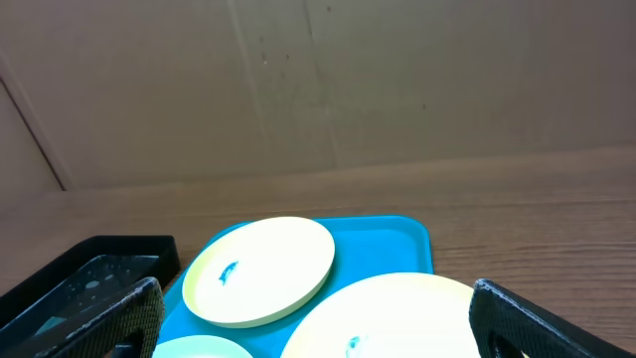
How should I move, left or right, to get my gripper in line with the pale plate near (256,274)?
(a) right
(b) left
b
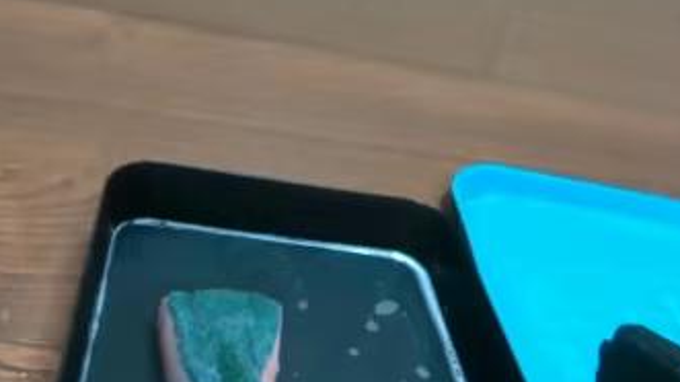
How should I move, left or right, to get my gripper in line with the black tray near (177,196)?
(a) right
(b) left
b
